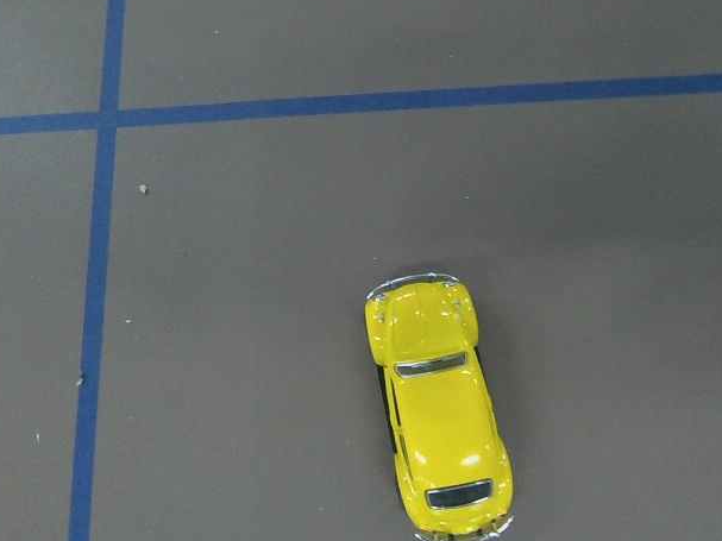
[request] For this image, determine the depth of point (11, 521). Give it in cm. Round it.
[reply] about 25 centimeters
[request] How far are point (258, 517) and point (130, 422) from each other, in cm? Round it.
[reply] about 7 centimeters
[request] Please compute the straight-line distance between point (290, 304) and point (420, 69). Give it in cm. Round it.
[reply] about 14 centimeters
